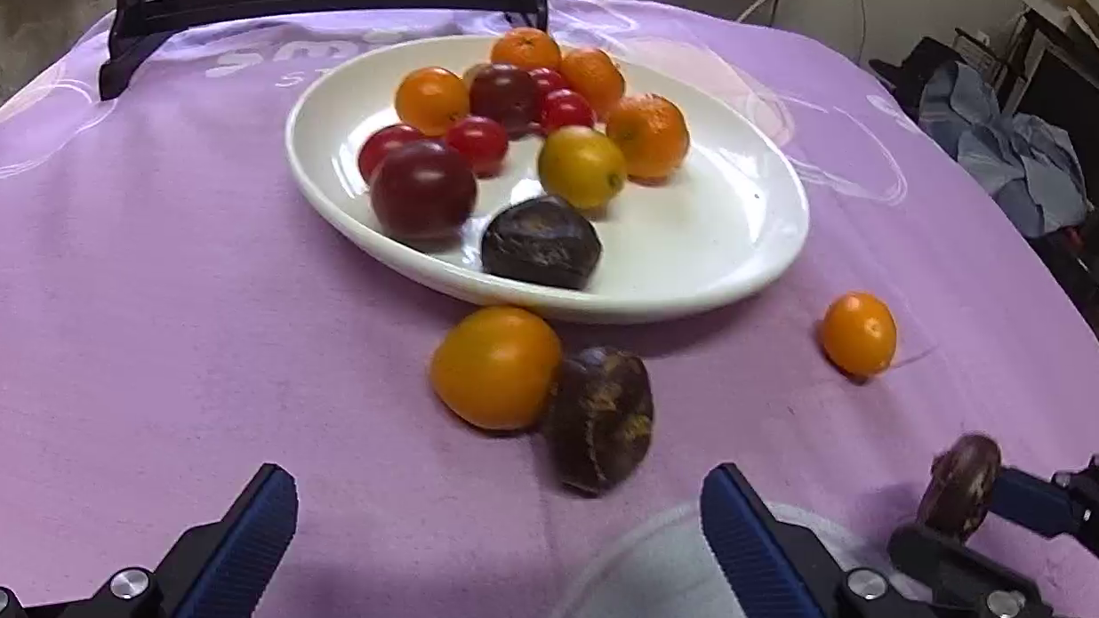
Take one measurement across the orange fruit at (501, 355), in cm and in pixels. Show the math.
Actual size ≈ 3.7 cm
Endpoints: (467, 423), (524, 310)
Size in the image = sqrt((524 - 467)^2 + (423 - 310)^2) = 127 px
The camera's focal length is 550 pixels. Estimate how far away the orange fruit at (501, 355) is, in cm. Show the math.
Distance from the camera = focal length * actual size / size in the image = 550 * 3.7 / 127 = 16.0 cm
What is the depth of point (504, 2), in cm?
38.7
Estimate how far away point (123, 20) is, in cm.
30.9
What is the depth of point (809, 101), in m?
0.391
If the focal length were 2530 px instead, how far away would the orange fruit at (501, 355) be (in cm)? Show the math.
Distance from the camera = focal length * actual size / size in the image = 2530 * 3.7 / 127 = 73.7 cm
